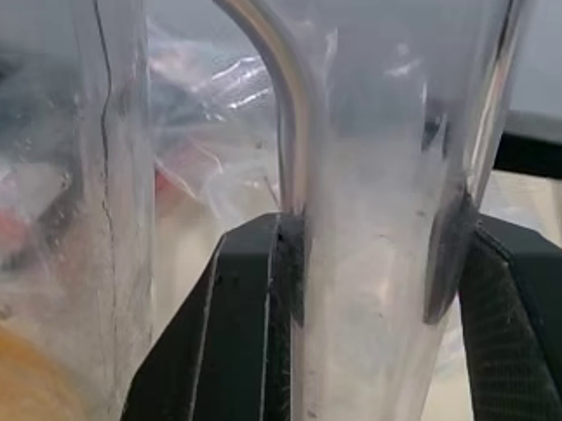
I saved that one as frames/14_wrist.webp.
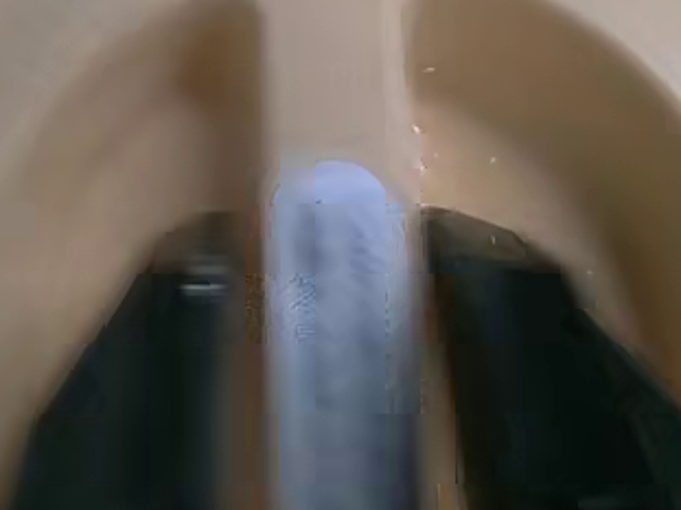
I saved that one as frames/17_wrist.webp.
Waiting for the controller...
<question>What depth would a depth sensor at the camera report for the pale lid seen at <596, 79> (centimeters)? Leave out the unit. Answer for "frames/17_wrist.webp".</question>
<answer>11.2</answer>
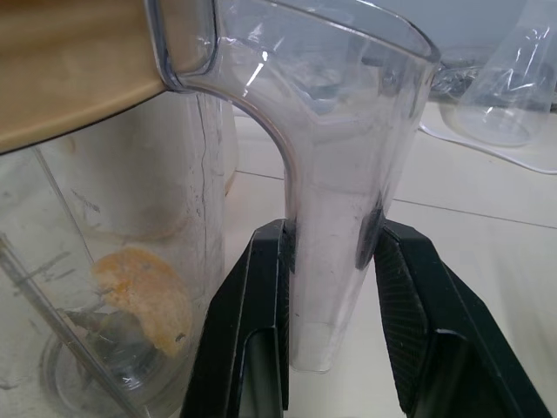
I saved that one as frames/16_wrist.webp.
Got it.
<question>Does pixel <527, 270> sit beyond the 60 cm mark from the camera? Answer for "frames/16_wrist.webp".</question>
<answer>no</answer>
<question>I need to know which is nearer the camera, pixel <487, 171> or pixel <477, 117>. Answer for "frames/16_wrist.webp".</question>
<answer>pixel <487, 171></answer>
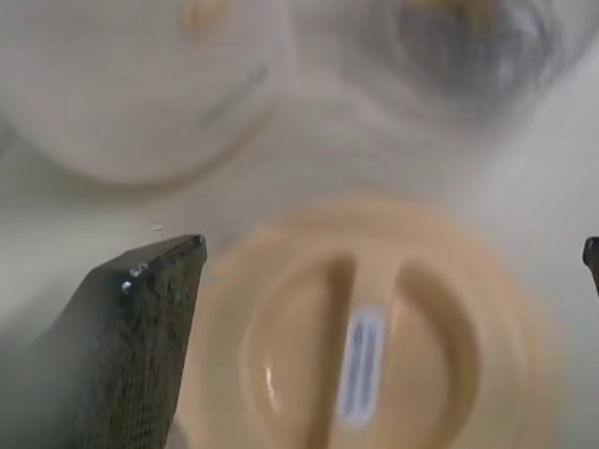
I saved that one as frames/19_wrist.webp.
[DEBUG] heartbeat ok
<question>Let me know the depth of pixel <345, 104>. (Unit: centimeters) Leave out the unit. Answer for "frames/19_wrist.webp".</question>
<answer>26.5</answer>
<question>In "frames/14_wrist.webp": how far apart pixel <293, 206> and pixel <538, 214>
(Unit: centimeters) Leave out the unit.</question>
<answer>39.5</answer>
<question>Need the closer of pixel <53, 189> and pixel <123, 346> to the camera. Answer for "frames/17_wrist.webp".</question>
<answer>pixel <123, 346></answer>
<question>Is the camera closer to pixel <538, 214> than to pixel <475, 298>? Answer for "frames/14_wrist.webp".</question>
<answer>no</answer>
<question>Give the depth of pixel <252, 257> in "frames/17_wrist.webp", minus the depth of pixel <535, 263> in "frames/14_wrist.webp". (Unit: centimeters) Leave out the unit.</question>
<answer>2.5</answer>
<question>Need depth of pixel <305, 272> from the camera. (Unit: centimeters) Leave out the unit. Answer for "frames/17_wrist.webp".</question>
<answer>8.9</answer>
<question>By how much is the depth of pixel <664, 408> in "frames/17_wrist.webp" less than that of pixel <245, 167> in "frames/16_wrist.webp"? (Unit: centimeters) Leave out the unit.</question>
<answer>24.7</answer>
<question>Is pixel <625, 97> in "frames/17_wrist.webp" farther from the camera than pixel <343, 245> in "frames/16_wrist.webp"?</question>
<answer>yes</answer>
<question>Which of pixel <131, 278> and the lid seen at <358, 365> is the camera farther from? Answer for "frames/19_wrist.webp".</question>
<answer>lid seen at <358, 365></answer>
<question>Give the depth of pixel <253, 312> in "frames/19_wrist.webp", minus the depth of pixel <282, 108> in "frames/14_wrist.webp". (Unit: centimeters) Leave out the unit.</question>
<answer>12.4</answer>
